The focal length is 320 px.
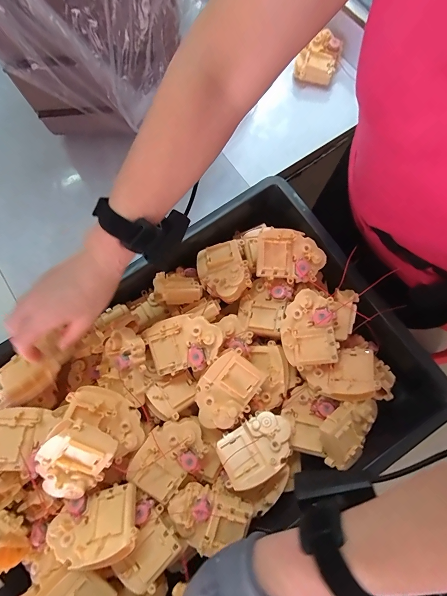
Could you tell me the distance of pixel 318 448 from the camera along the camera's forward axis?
0.408 m

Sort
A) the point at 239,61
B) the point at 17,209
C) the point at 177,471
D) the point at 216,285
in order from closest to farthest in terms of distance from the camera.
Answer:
the point at 239,61 < the point at 177,471 < the point at 216,285 < the point at 17,209

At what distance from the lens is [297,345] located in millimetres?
417

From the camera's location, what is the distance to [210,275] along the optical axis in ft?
1.532

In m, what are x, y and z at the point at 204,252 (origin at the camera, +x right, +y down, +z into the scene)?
(-0.029, -0.069, 0.487)

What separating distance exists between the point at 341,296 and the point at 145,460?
317 millimetres

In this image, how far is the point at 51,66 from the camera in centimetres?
39.5

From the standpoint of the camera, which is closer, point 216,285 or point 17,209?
point 216,285

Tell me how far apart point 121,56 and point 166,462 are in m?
0.464

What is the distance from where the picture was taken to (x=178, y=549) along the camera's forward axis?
0.364 meters

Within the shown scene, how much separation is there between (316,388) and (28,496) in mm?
389

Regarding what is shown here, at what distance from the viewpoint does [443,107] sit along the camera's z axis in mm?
209

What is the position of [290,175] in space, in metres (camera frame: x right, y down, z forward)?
(0.117, -0.213, 0.554)

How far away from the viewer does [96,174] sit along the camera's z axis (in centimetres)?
58.1

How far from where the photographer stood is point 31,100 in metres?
0.462

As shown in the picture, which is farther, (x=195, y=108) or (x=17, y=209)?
(x=17, y=209)

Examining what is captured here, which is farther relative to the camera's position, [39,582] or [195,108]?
[39,582]

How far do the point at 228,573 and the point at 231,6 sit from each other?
43.7 centimetres

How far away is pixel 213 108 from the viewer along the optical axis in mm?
278

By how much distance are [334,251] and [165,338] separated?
269 mm

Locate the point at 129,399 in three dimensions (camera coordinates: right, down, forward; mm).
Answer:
(-116, 125, 392)

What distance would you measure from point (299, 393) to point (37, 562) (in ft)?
1.244

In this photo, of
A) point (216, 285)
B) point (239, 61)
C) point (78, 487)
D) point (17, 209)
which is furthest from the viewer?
point (17, 209)
